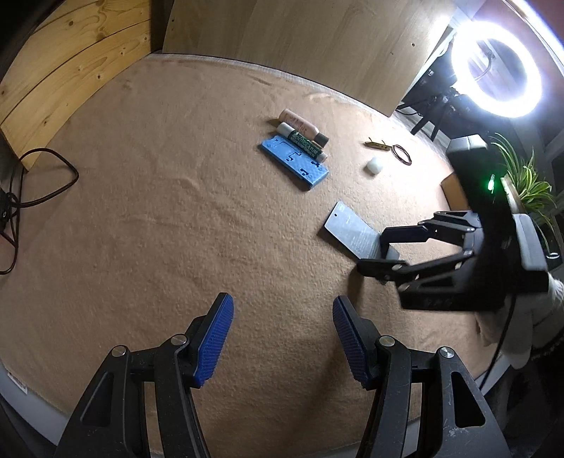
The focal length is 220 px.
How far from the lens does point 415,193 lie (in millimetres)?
306

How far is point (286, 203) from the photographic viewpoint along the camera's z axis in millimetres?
207

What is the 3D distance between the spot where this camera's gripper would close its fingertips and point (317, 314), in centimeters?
5.7

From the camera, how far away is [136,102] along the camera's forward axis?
0.20m

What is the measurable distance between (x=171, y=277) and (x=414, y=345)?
0.25 meters

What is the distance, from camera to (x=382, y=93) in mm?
376

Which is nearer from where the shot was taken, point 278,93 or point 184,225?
point 184,225

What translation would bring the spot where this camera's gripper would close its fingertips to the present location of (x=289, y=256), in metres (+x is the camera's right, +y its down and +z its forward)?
(0.006, -0.021, 0.055)

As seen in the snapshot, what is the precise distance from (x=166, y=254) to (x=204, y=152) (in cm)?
11.4

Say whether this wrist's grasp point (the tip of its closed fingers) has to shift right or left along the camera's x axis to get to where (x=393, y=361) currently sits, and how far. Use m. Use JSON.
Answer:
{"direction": "right", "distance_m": 0.040}

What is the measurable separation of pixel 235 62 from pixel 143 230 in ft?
1.26

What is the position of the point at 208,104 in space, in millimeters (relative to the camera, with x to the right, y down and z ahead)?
(-98, -180, 235)

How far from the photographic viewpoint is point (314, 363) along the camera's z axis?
154 mm

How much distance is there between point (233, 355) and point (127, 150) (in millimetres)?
223

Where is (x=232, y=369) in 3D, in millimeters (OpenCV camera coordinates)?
(-36, 93, 134)

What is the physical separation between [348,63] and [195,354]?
1.702ft

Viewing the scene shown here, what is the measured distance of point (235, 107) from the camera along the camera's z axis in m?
0.25

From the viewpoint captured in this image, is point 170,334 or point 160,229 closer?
point 170,334

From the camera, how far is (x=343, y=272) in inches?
7.74

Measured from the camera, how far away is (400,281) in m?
0.15

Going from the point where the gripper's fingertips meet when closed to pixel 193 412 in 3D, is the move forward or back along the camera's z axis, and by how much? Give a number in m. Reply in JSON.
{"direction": "back", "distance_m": 0.083}

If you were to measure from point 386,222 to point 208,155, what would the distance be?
21.9cm

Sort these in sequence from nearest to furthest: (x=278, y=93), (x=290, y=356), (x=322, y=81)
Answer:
(x=290, y=356) → (x=278, y=93) → (x=322, y=81)

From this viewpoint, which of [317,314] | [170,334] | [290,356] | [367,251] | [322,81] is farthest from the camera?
[322,81]

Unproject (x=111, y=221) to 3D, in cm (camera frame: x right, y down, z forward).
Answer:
(-14.6, -1.6, 14.2)

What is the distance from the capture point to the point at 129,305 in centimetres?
12.6

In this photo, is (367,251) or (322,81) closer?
(367,251)
